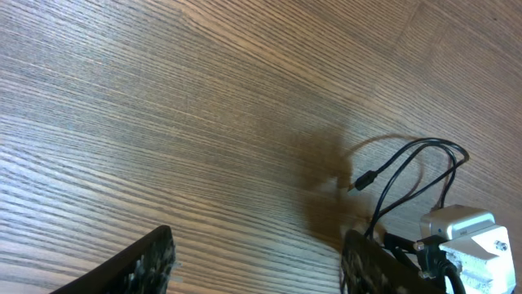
Relative to the camera, the small plug at column 364, row 180 sits at a depth of 26 centimeters.
For the fingers to line up with the small plug at column 364, row 180, the hand should shift 10 centimeters right.
